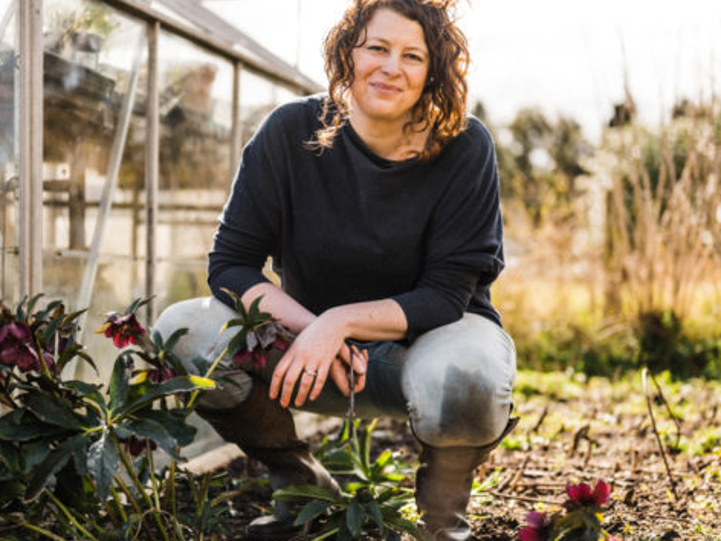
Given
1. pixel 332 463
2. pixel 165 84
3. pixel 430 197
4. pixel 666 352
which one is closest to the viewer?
pixel 430 197

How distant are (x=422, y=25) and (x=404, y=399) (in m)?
0.86

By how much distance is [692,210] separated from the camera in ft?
18.7

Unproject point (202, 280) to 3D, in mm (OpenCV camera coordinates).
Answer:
(-666, 42, 3810)

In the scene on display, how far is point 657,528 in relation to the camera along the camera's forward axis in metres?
2.27

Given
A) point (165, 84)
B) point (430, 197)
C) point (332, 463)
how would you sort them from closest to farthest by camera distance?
point (430, 197), point (332, 463), point (165, 84)

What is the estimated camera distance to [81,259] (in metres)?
2.84

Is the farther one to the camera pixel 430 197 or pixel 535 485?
pixel 535 485

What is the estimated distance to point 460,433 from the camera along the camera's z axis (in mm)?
1857

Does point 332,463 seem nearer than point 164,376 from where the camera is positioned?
No

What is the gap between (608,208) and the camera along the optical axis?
6678 mm

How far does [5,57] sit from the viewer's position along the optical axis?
2.45m

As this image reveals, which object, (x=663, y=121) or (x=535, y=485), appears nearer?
(x=535, y=485)

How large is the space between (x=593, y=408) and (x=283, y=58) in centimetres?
227

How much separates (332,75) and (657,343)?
413 centimetres

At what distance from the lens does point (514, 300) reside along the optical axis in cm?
655

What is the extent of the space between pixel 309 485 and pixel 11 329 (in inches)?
30.9

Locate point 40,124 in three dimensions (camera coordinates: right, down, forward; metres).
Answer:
(-0.88, -0.40, 2.47)

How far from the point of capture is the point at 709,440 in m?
3.25

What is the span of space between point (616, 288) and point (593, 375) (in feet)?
3.00

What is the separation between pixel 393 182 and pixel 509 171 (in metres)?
19.3

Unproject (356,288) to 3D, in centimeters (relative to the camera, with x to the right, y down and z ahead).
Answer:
(-1, 4, 218)

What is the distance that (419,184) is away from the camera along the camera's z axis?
7.04 feet
